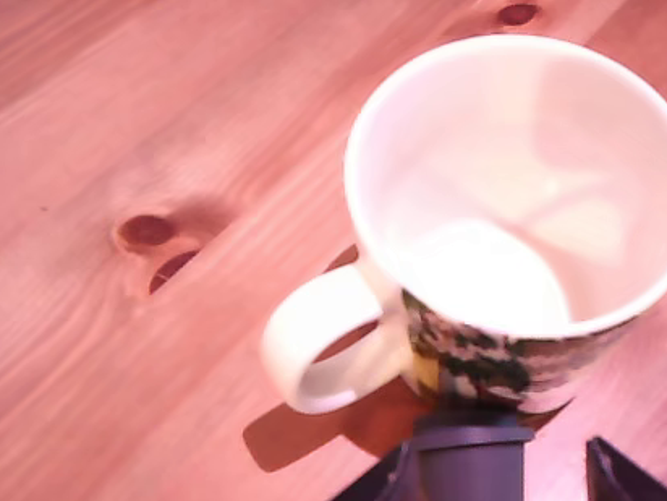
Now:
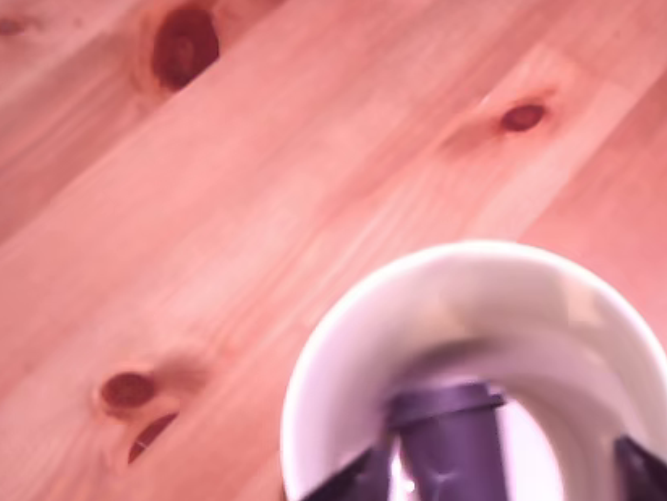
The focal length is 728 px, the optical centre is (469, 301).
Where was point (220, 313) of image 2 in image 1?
[236, 167]
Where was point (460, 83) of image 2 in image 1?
out of view
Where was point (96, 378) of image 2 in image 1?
[114, 219]
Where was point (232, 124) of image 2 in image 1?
[241, 7]
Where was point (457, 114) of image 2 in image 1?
[456, 8]
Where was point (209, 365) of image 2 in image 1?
[228, 210]
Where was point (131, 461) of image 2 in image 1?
[153, 291]
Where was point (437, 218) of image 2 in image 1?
hidden
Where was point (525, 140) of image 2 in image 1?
[520, 31]
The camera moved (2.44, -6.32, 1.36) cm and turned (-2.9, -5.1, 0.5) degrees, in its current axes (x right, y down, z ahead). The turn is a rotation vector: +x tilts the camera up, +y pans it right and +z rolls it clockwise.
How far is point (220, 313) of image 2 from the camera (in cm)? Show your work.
In image 1: (236, 167)
Lens distortion: small
Without the rotation = (236, 167) rotated by (2.9, 5.1, -0.5) degrees = (302, 134)
Parallax in y = 134 - 313 = -179 px
Pixels from centre = 134 - 301 = -167 px
Depth = (focal length · move down - pixels from centre · move ahead) / parallax = (728 · (-6.32) - (-167) · 1.36) / (-179) = (-4600.96 - (-227.12)) / (-179) = -4373.84 / (-179) = 24.4 cm
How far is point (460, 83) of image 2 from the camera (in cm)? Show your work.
In image 1: out of view, so can't triangulate
Depth by eye ≈ 28.4 cm
